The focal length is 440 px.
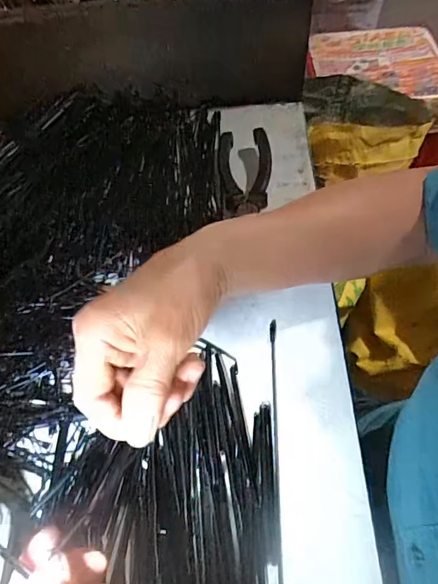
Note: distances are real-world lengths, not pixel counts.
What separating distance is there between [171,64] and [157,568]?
0.486 m

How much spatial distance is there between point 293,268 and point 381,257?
71mm

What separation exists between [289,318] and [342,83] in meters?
0.583

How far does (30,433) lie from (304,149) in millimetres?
383

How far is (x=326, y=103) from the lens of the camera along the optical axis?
2.635 feet

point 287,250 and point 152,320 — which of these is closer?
point 152,320

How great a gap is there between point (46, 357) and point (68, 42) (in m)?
0.367

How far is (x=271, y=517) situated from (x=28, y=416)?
0.188 m

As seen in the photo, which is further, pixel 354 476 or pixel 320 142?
pixel 320 142

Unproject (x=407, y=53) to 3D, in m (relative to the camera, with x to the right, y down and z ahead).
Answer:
(0.430, -0.546, 1.049)

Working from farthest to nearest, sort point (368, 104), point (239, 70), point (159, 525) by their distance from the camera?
point (368, 104) → point (239, 70) → point (159, 525)

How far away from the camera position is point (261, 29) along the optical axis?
466mm

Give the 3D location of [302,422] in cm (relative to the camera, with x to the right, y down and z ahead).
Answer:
(5.9, 9.4, 31.8)

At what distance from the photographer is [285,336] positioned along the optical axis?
35.2 centimetres

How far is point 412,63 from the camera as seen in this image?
102.3 centimetres

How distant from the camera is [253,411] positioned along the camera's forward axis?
32.0 cm

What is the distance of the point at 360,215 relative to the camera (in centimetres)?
30.9

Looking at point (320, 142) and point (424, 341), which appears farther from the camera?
point (424, 341)

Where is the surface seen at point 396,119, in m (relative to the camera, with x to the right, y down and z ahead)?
(0.270, -0.262, 0.694)

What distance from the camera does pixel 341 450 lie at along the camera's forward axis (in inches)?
11.90

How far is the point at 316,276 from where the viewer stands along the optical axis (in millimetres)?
319

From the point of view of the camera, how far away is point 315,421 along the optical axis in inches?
12.42

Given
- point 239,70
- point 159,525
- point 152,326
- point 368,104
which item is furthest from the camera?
point 368,104
